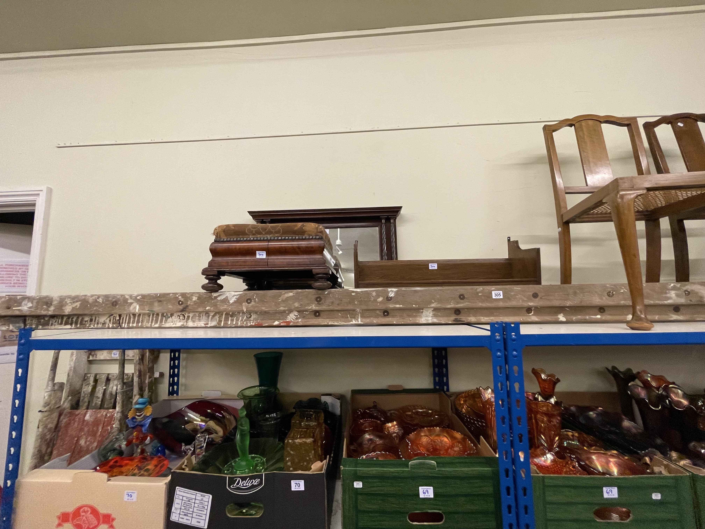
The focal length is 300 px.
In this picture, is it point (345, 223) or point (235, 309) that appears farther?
point (345, 223)

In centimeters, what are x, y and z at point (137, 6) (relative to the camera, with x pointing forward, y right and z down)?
(156, -112, -135)

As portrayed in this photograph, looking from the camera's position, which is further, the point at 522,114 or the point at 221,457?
the point at 522,114

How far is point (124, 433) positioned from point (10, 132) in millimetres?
1903

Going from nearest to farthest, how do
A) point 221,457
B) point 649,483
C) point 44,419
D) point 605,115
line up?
1. point 649,483
2. point 221,457
3. point 44,419
4. point 605,115

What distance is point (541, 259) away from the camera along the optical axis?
147 centimetres

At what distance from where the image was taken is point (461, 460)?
0.74 m

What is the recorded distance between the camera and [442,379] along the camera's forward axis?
1.35 meters

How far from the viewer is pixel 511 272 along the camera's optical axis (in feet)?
4.17

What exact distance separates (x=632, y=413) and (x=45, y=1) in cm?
331

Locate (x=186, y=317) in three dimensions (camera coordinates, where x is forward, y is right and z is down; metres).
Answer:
(1.04, -0.58, 0.18)

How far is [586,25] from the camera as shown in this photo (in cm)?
162

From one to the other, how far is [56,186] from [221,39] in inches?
48.7

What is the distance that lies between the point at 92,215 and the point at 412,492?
6.43 ft

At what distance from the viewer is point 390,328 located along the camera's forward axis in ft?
2.93

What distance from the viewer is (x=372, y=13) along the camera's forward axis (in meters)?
1.60

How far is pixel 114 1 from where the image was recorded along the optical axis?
5.06ft

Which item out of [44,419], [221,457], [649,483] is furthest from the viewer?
[44,419]

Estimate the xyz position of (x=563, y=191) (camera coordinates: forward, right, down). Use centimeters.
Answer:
(129, 91, -32)

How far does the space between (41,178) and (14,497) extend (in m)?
1.64

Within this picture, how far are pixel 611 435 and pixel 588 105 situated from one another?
1556 mm

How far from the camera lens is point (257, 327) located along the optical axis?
0.98 m

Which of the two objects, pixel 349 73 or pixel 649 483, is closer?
pixel 649 483
